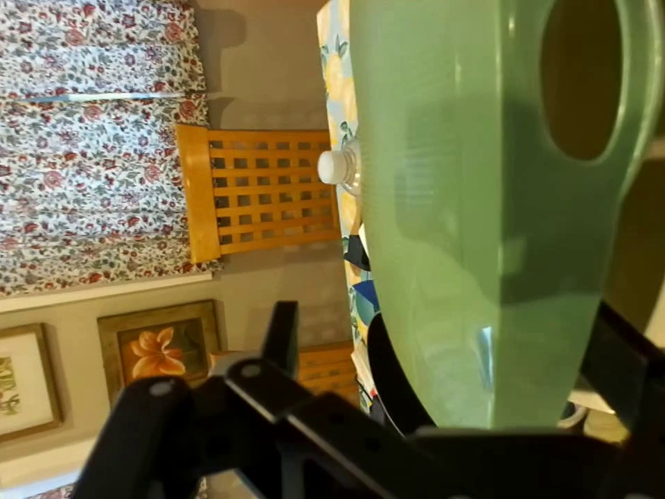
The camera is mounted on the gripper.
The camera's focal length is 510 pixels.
Operator: Which is further into the scene, the surface at <233, 145> or the surface at <286, 278>?
Robot: the surface at <286, 278>
Operator: Which is further into the scene, the surface at <161, 215> or the surface at <342, 314>?
Robot: the surface at <342, 314>
Operator: Which is further into the scene, the surface at <185, 333> or the surface at <112, 479>?
Robot: the surface at <185, 333>
Operator: How far away does the surface at <257, 50> sit from the point where this was shot? Roughly is fine.
Robot: about 1.8 m
Operator: Kindly provide the distance between the surface at <233, 145> and the surface at <185, 333>. Roughly is fine.
Robot: about 0.6 m
